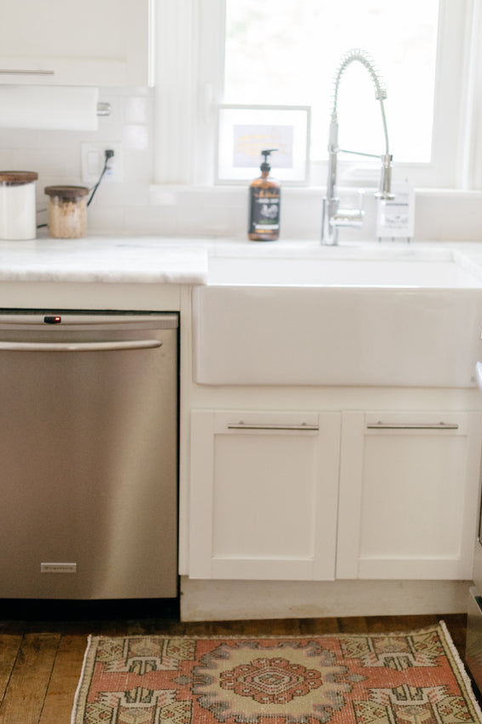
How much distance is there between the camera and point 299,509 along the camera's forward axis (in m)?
2.54

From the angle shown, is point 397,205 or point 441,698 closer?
point 441,698

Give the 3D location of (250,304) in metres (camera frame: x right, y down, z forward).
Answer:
(0.02, -0.14, 2.40)

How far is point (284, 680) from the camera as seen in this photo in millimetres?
2370

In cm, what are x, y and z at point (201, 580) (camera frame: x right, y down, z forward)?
(-10, 58, 264)

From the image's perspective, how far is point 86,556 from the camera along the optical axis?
253 cm

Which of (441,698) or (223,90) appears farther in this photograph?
(223,90)

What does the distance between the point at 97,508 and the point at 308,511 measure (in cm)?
53

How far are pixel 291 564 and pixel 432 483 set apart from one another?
1.37ft

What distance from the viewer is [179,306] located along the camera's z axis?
2.43 metres

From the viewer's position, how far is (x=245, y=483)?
2.52m

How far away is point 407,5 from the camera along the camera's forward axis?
9.98 ft

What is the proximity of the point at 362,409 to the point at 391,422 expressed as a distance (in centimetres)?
8

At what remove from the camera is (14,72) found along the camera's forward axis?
266cm

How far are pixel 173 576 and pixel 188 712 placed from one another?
1.31 feet

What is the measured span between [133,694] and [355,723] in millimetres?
514

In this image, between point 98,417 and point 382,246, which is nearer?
point 98,417

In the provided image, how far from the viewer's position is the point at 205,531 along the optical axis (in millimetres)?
2544

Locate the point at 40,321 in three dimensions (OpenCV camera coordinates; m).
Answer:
(-0.48, -0.10, 2.39)

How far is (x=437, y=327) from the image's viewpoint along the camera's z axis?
2438 millimetres

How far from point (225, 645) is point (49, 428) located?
0.71 m
